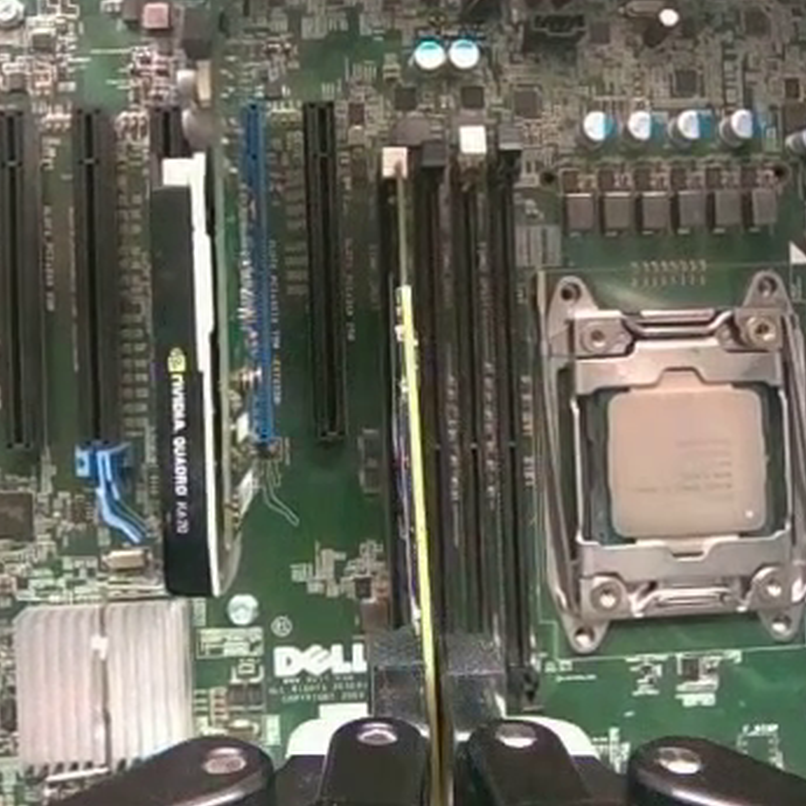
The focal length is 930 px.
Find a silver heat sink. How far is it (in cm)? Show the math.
Pixel: (106, 678)
Endpoints: (17, 690), (192, 680)
Span in pixels = √((192 - 17)² + (690 - 680)²) = 175 px
True span ≈ 4.5 cm
Distance from the camera = focal length · true span / span in pixels = 930 · 4.5 / 175 = 23.9 cm
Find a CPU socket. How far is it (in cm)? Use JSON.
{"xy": [688, 456], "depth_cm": 25.0}
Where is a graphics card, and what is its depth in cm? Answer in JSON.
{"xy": [185, 353], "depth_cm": 18.3}
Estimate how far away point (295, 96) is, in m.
0.255
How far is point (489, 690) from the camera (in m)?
0.133
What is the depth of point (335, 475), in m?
0.253
